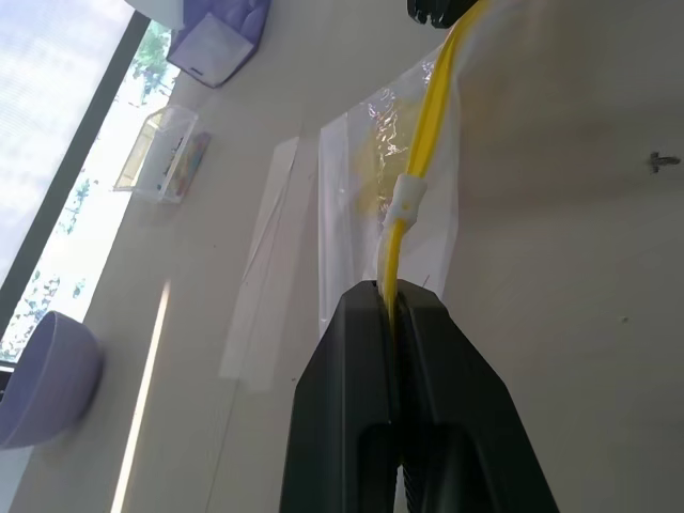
the surface at (98, 124) distance from the surface at (91, 435) = 61.2cm
the surface at (47, 335) distance from the surface at (354, 199) = 44.4cm
the surface at (506, 88) distance from the surface at (500, 196) = 5.2cm
measured depth of the surface at (91, 435) = 40.0cm
the surface at (47, 335) depth from viewpoint = 47.6cm
depth reading for the surface at (204, 79) = 51.5cm
